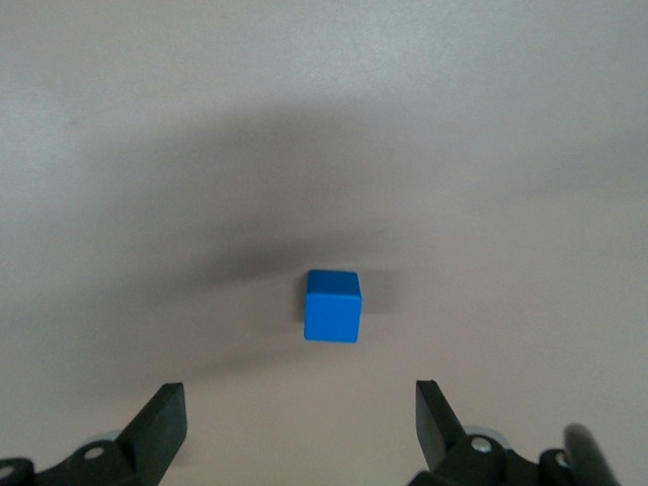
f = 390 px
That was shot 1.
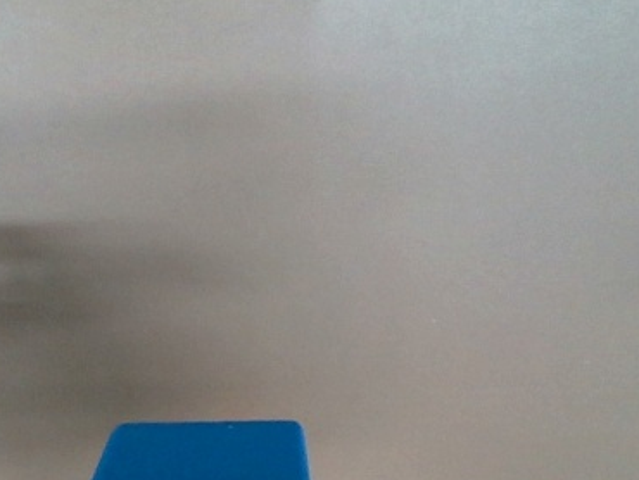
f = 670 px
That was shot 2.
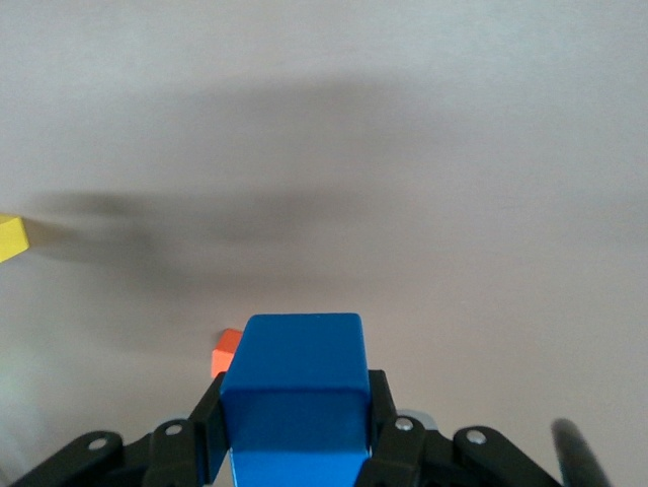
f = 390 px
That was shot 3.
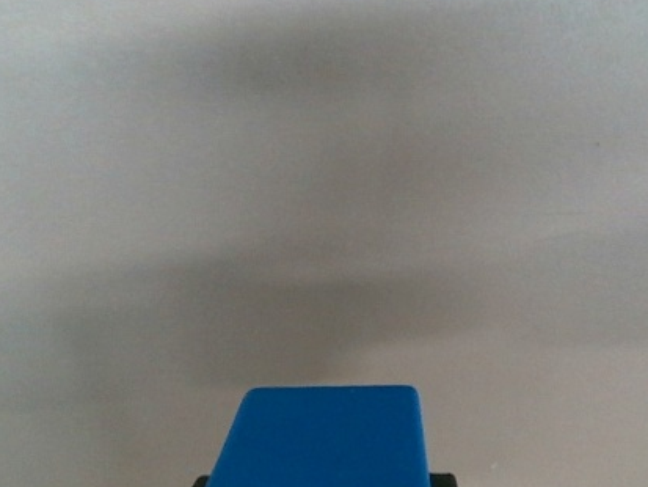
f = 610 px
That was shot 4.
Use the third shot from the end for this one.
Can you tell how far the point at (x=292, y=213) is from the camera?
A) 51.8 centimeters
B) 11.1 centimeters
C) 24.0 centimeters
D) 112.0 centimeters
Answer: A) 51.8 centimeters
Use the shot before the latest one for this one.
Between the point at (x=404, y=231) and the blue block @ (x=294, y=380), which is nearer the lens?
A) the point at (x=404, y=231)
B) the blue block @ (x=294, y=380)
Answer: B) the blue block @ (x=294, y=380)
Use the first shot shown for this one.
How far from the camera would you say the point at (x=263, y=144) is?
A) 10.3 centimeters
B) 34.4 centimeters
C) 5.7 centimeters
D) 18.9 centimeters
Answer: B) 34.4 centimeters
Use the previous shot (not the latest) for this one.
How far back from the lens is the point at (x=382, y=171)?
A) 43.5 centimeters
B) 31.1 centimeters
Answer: A) 43.5 centimeters
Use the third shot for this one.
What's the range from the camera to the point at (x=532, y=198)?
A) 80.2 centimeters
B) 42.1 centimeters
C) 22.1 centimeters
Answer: B) 42.1 centimeters
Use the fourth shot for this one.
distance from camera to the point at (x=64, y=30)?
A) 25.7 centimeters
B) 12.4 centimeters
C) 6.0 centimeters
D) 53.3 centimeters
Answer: A) 25.7 centimeters
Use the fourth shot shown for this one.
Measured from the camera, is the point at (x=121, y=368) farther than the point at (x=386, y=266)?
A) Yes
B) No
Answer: A) Yes
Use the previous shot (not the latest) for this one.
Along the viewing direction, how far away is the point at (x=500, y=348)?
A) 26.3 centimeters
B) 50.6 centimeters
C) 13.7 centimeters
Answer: B) 50.6 centimeters
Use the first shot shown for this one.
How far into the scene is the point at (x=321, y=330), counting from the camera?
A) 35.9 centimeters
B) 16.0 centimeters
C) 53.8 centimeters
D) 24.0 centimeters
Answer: A) 35.9 centimeters
